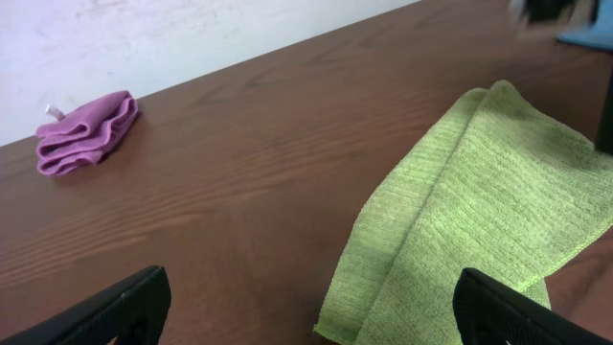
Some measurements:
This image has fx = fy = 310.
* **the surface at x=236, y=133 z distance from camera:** 41.5 cm
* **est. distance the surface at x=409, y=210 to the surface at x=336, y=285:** 9.1 cm
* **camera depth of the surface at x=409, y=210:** 27.0 cm
